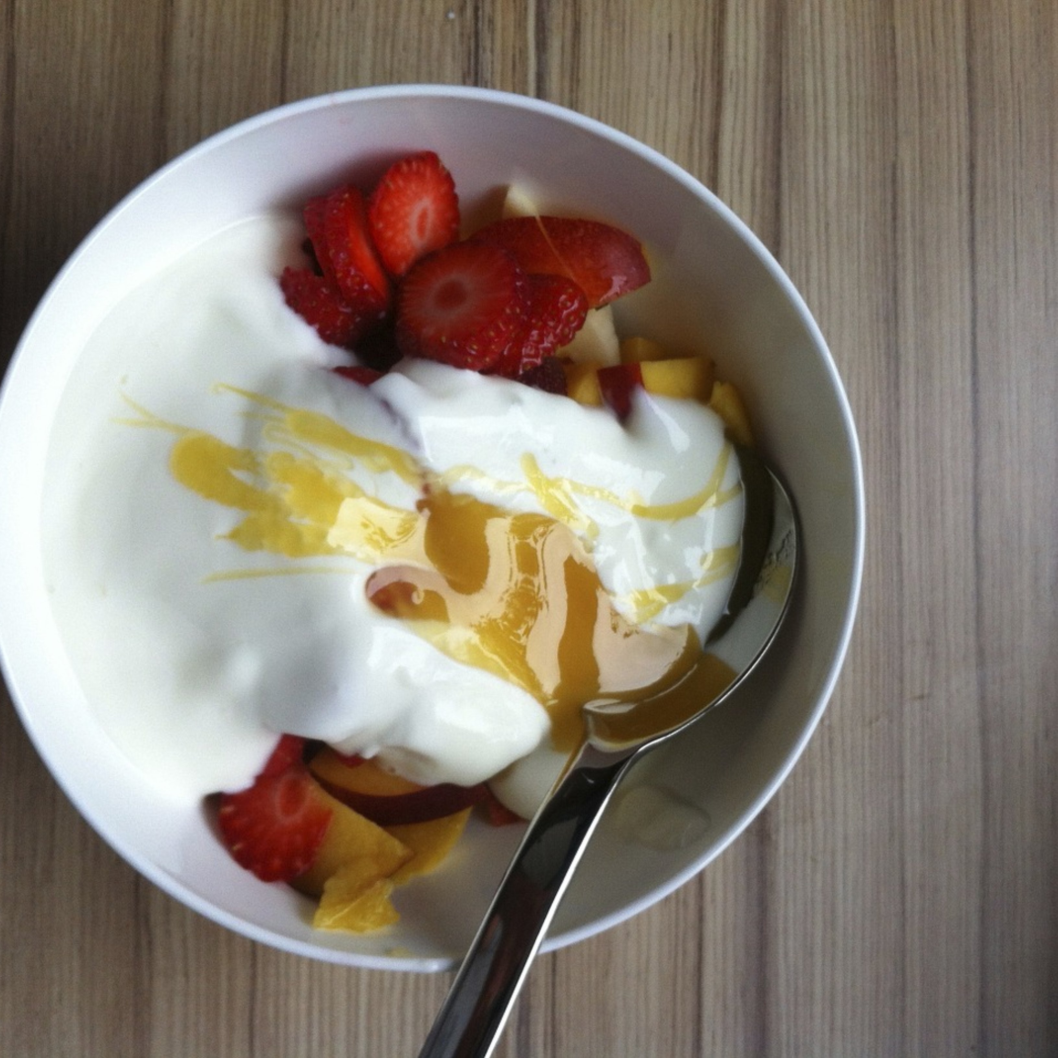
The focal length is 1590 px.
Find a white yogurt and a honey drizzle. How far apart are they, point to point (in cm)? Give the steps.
White yogurt: at (312, 615), depth ≈ 29.1 cm
Honey drizzle: at (456, 556), depth ≈ 29.9 cm
Gap across the image ≈ 2.8 cm
Depth gap = 29.9 - 29.1 = 0.8 cm
Distance = √(gap across the image² + depth gap²) = √(2.8² + 0.8²) = 2.9 cm
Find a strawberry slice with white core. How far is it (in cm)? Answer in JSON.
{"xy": [461, 306], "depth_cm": 30.0}
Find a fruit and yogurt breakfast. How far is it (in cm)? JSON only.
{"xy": [382, 523], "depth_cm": 29.5}
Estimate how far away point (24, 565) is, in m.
0.29
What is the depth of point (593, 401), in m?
0.31
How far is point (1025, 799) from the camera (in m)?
0.34
